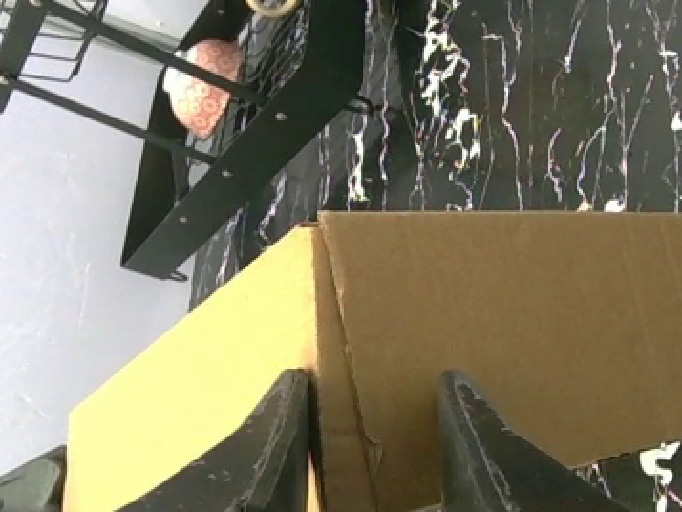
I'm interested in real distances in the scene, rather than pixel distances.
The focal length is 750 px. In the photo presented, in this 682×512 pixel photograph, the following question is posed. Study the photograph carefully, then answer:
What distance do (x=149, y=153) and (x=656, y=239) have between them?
789 mm

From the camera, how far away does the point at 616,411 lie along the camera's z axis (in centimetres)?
17.2

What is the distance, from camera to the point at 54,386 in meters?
0.834

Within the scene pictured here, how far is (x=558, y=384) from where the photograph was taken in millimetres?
165

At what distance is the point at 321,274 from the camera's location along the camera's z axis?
147mm

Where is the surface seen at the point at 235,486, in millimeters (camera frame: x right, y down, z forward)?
(-12, 27, 87)

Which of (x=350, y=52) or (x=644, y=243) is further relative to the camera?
(x=350, y=52)

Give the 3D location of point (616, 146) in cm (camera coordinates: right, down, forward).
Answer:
(12.7, -5.1, 34.1)

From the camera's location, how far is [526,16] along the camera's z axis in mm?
426

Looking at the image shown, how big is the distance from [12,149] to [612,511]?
913 millimetres

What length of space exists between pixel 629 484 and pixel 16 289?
2.397ft

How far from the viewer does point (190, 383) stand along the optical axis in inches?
8.07

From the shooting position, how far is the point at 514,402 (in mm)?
158

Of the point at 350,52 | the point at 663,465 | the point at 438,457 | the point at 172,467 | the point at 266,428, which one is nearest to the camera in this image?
the point at 266,428

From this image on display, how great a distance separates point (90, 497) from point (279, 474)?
0.758 feet

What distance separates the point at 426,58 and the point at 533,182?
170 millimetres

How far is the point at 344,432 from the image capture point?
0.138 m

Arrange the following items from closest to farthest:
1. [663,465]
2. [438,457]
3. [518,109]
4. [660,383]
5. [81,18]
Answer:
[438,457]
[660,383]
[663,465]
[518,109]
[81,18]

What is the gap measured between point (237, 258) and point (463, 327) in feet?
2.109

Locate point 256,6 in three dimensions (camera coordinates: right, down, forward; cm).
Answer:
(-7.5, -22.4, 68.8)

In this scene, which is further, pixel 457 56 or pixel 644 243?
pixel 457 56

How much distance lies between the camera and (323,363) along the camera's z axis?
14.1cm

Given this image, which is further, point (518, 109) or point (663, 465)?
point (518, 109)
